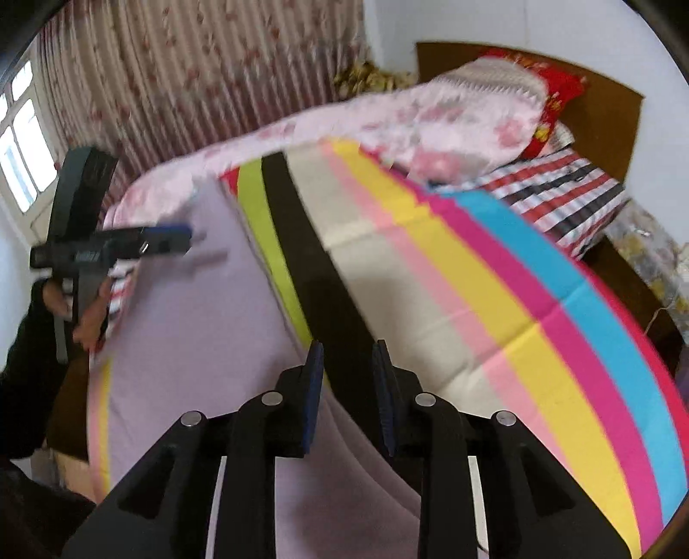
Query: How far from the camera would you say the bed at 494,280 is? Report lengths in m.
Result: It's about 0.220 metres away.
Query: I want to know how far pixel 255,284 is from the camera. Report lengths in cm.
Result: That's 24.7 centimetres.
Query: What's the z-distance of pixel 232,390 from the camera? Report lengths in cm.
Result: That's 18.2 centimetres.
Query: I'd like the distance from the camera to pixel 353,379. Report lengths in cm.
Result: About 18.6 centimetres.
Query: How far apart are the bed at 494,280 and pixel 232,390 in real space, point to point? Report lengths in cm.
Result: About 24.5 centimetres.
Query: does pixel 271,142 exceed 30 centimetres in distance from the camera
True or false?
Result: True.
